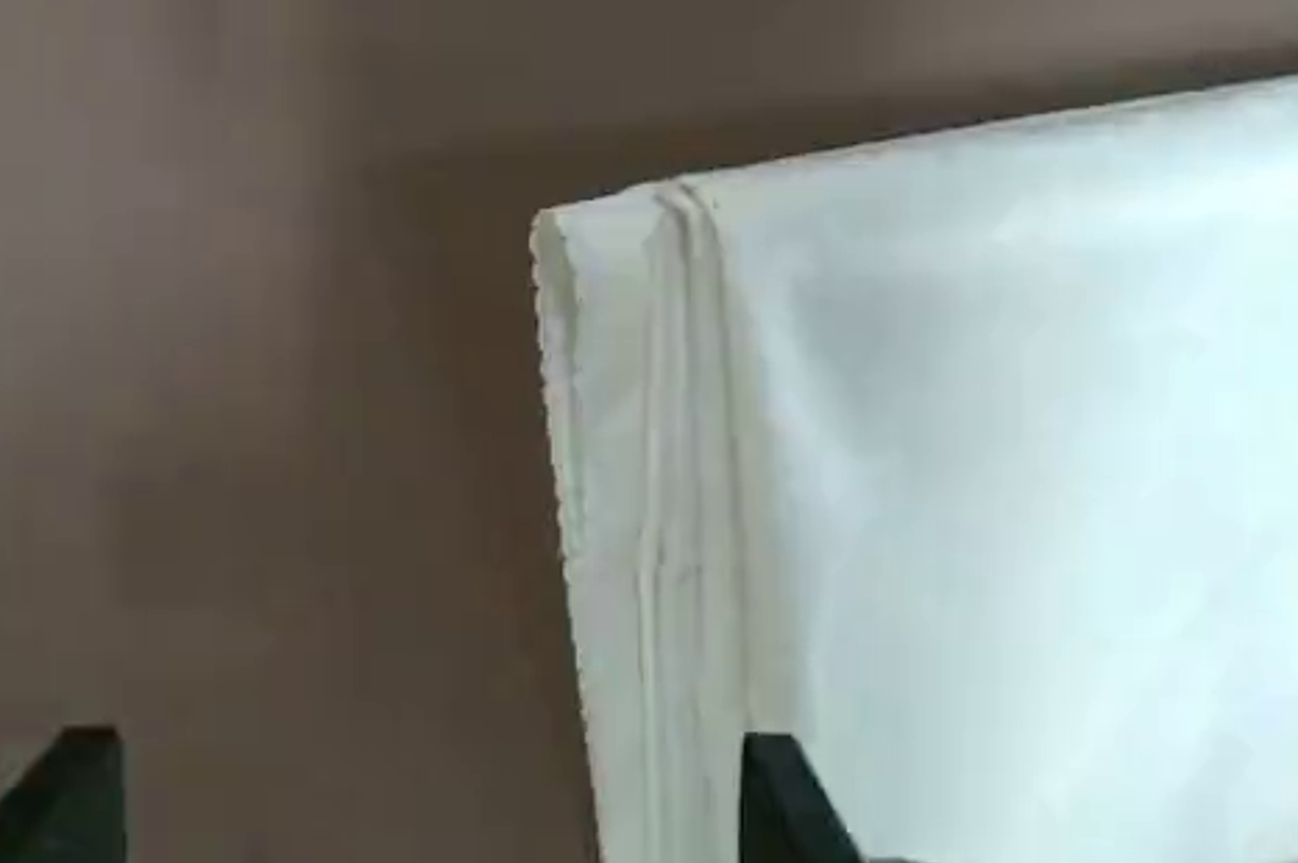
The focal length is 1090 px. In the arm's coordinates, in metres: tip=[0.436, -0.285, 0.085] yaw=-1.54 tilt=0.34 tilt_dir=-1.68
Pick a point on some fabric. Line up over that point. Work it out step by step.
Fabric: at (970, 441)
Going straight down, the gripper lands at: (339, 577)
Error right in the image ≈ 0.152 m
Error up in the image ≈ 0.022 m
Image right, in the arm's axes = (cos(yaw), sin(yaw)) = (cos(-1.54), sin(-1.54)) = (0.031, -1.000)
Image up, in the arm's axes = (-sin(yaw), cos(yaw)) = (1.000, 0.031)
Move = error right · image right + error up · image up = 0.152 · (0.031, -1.000) + 0.022 · (1.000, 0.031) = (0.027, -0.151) m
Target = tip + move = (0.436, -0.285) + (0.027, -0.151) = (0.463, -0.436) m
Length of the move = √(0.027² + (-0.151)²) = 0.153 m
Already lined up (within 0.02 m)? 0.153 ≥ 0.02, so no
